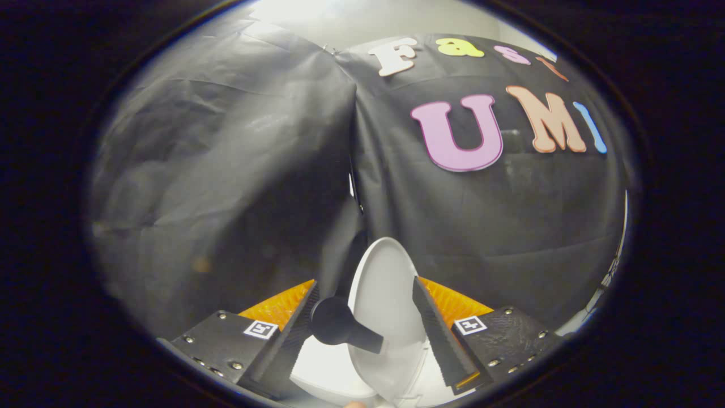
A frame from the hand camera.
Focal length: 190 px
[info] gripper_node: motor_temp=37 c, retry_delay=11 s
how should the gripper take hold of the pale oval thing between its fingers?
close the fingers slowly on its sides and grip gently so it doesn't slip or tip.

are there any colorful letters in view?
yes, there are

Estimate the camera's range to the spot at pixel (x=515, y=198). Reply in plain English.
46.5cm, roughly.

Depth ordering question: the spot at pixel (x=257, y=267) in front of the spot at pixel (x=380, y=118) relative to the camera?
Yes.

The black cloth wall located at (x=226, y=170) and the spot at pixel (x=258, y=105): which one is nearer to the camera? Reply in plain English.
The black cloth wall located at (x=226, y=170) is in front.

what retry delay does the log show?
the log shows a retry delay of 11 s.

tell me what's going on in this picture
it's a fisheye view of a gripper with two black and orange fingers, each with a small square marker on it. a pale oval dish-like object and a dark round-ended piece are between the fingers. behind them hang dark sheets, with colorful letters on the right side, including a big purple u.

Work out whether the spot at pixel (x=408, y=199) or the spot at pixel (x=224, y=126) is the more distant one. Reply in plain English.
The farther one is the spot at pixel (x=408, y=199).

